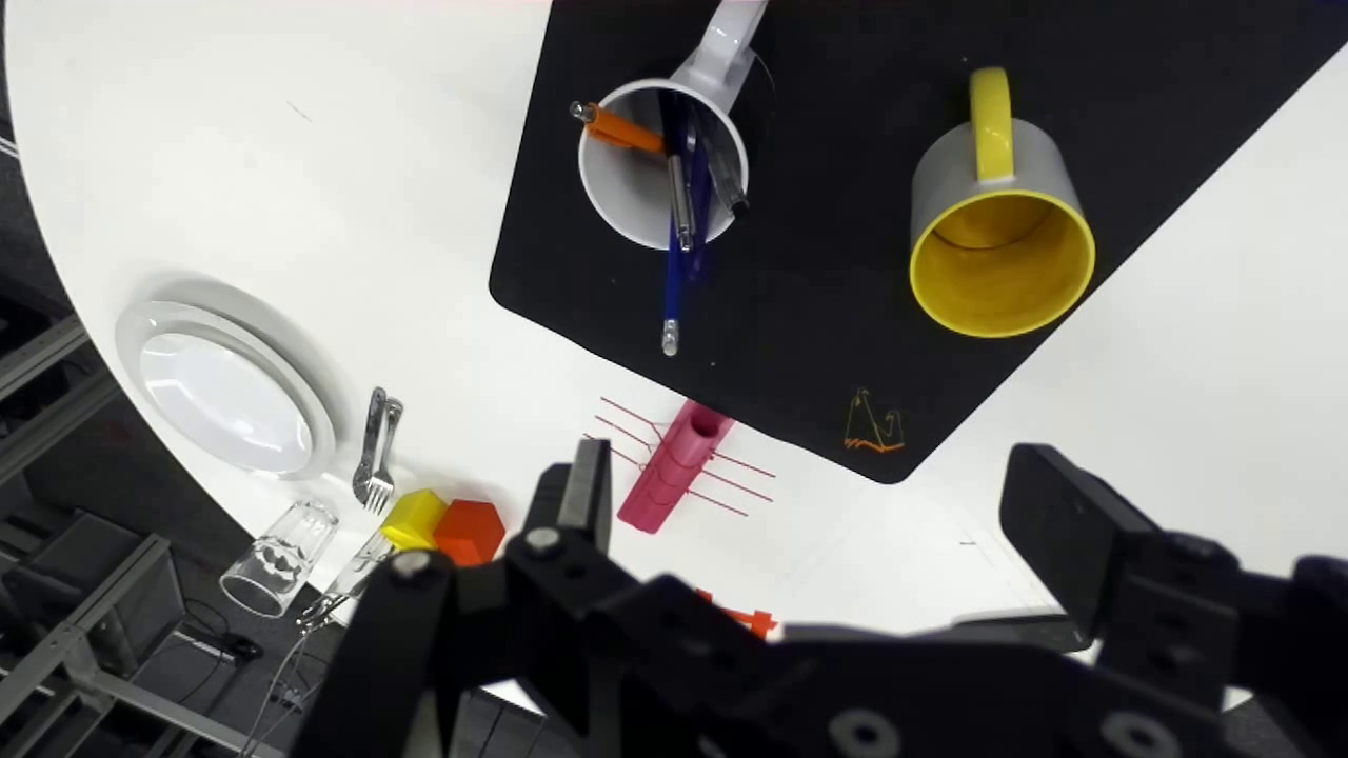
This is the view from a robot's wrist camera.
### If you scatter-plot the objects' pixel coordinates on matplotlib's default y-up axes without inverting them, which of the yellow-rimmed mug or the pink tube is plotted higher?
The pink tube.

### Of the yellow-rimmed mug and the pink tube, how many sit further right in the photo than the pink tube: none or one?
One.

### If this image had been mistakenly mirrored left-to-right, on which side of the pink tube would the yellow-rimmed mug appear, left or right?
Left.

